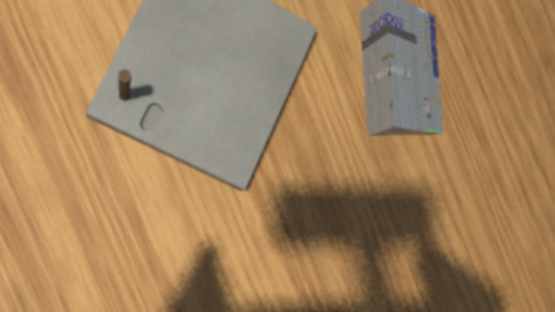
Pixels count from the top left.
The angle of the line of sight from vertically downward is 19 deg.
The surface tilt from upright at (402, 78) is 59 deg.
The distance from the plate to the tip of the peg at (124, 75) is 2 inches.
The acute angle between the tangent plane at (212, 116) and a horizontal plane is 0 deg.
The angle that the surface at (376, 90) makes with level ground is 90 deg.
